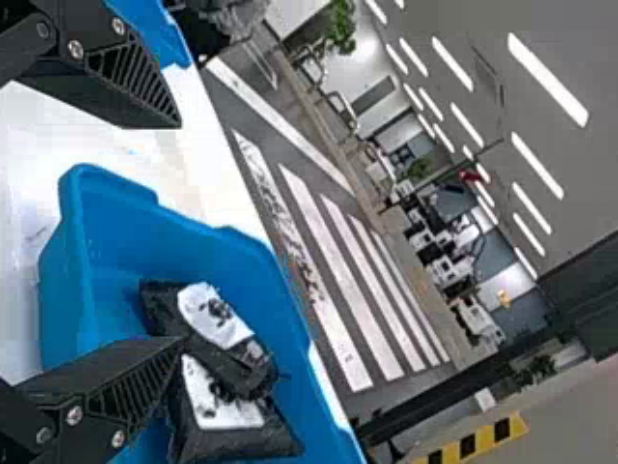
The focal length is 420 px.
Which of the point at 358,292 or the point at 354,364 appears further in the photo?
the point at 358,292

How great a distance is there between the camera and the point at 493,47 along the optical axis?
4.981 metres

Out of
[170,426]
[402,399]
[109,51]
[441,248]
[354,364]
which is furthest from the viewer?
[441,248]

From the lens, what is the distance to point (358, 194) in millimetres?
7303

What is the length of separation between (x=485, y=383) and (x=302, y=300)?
1.347 metres

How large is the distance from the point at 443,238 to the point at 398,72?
394.6 cm

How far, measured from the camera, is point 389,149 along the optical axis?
880.1 cm

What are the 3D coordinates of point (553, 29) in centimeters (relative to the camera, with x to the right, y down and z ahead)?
(214.9, -177.7, 354.9)

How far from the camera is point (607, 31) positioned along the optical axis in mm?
2910

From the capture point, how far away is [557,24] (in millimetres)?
3436

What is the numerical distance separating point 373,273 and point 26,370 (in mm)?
4785

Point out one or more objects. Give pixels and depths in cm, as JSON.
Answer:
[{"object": "bin", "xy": [136, 232], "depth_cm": 33.7}]

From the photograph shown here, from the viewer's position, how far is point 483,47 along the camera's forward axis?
5.230 metres

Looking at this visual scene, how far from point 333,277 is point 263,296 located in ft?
10.260

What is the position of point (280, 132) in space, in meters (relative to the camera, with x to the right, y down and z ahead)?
(-0.331, -1.202, 5.086)

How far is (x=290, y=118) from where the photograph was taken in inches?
245.60

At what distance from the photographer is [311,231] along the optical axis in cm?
379.3

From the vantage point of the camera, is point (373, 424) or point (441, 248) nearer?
point (373, 424)
